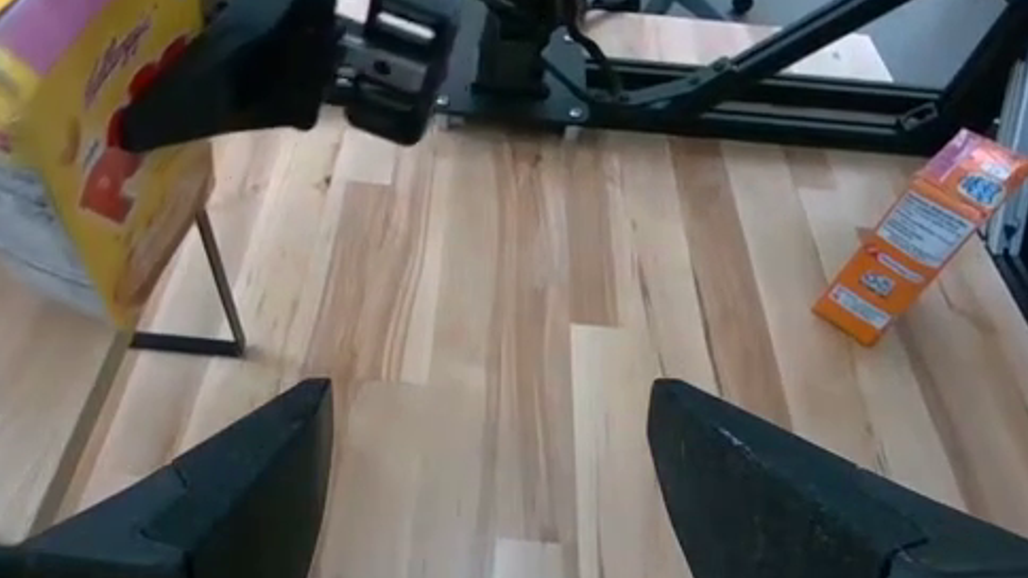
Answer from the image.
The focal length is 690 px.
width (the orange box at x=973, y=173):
41 millimetres.
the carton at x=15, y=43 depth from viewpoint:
142 millimetres.
